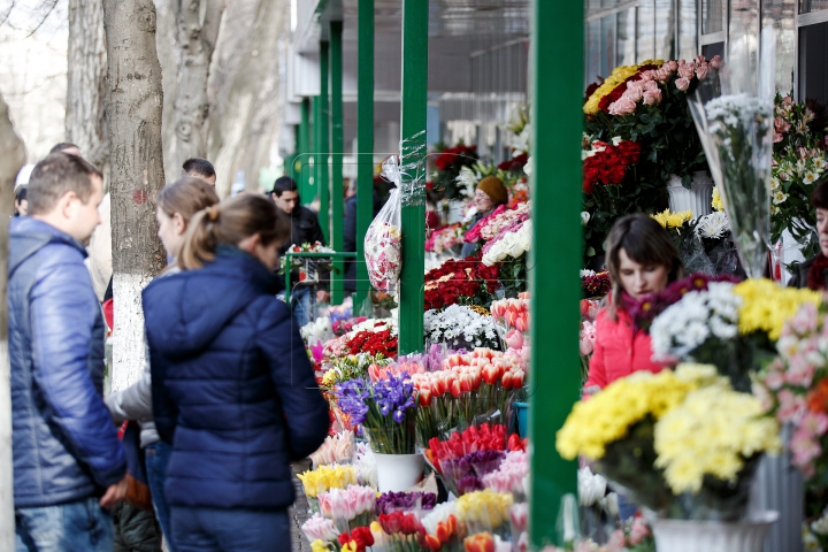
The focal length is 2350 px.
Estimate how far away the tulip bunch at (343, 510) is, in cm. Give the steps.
Opposite edges: (318, 503), (375, 503)
Real span ≈ 22.7 cm
Span in pixels = 375 − 318 = 57 px
Distance from the camera = focal length × real span ÷ span in pixels = 2350 × 22.7 ÷ 57 = 935.9 cm
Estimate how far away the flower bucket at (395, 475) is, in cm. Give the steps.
Opposite edges: (375, 467), (424, 467)
Real span ≈ 21.2 cm
Span in pixels = 424 − 375 = 49 px
Distance from the camera = focal length × real span ÷ span in pixels = 2350 × 21.2 ÷ 49 = 1016.7 cm
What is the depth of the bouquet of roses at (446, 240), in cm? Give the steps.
Opposite edges: (425, 250), (463, 233)
Real span ≈ 37.9 cm
Span in pixels = √((463 − 425)² + (250 − 233)²) = 42 px
Distance from the camera = focal length × real span ÷ span in pixels = 2350 × 37.9 ÷ 42 = 2120.6 cm
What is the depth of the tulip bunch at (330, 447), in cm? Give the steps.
Opposite edges: (309, 456), (355, 447)
Real span ≈ 23.1 cm
Span in pixels = √((355 − 309)² + (456 − 447)²) = 47 px
Distance from the camera = focal length × real span ÷ span in pixels = 2350 × 23.1 ÷ 47 = 1155.0 cm
